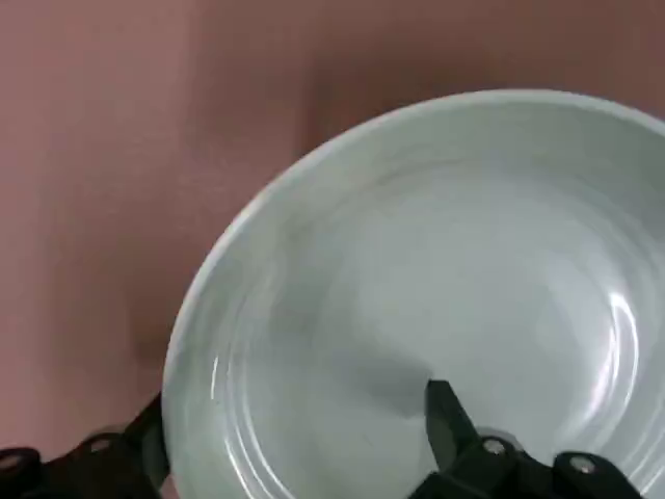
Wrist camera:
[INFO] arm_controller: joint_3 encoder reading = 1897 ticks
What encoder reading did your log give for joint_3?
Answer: The log gave a reading of 1897 ticks for joint_3.
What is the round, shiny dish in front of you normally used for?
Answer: It is normally used for holding or serving food.
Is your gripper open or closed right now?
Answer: My gripper is open, with its two black fingers spread apart.
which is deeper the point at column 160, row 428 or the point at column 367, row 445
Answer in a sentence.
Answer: The point at column 367, row 445 is further.
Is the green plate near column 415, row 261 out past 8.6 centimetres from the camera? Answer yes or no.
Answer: yes
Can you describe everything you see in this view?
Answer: I see a glossy, pale greenish-white round dish that looks empty, resting on a plain pinkish-brown surface. Two black gripper fingers with visible screws reach in from the bottom edge, one by the dish's rim and the other over its inside. Light reflects off the dish, and soft shadows fall across the surface.
